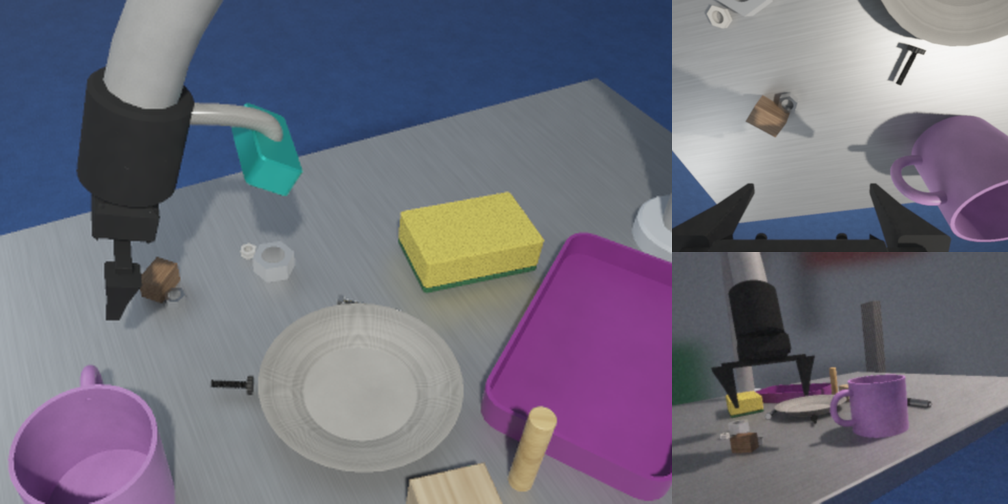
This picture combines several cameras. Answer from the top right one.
(1) Is the block @ (x=767, y=117) out past 200 millimeters from the camera? True or false?
Solution: false
(2) Let me know the depth of the point at (x=819, y=21). In mm, please.
Solution: 134 millimeters
(3) What distance separates the bolt @ (x=909, y=62) from the camera, in mm?
Solution: 148 millimeters
(4) Let me know the depth of the nut @ (x=786, y=107). In mm, please.
Solution: 167 millimeters
(5) How far does the camera sit from the mug @ (x=969, y=171), in mm?
Solution: 146 millimeters
(6) Camera-to-point at (x=749, y=225) range, in mm?
Solution: 1638 millimeters
(7) Tell me how far into the scene the point at (x=825, y=235) sits, measured from the camera. In mm, please.
Solution: 1805 millimeters
